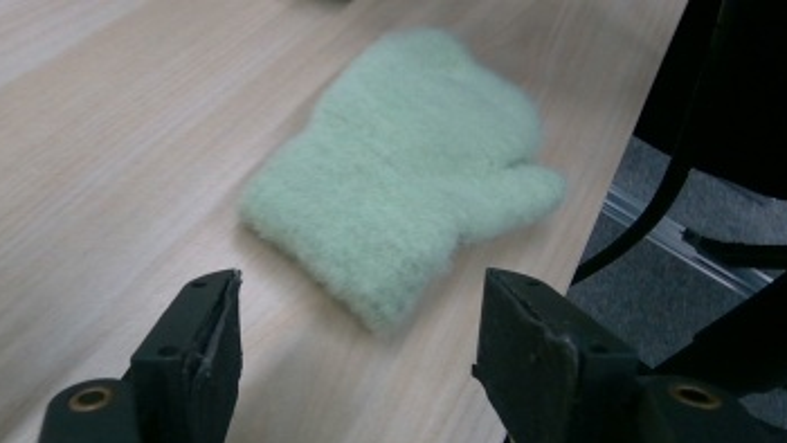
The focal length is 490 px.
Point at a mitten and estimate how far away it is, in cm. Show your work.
Location: (403, 187)
Endpoints: (318, 101), (479, 241)
Apparent size = √((479 - 318)² + (241 - 101)²) = 213 px
Real size ≈ 6.5 cm
Depth = focal length · real size / apparent size = 490 · 6.5 / 213 = 15.0 cm
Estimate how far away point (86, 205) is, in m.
0.14
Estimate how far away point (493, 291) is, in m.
0.10
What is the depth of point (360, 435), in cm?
12.9
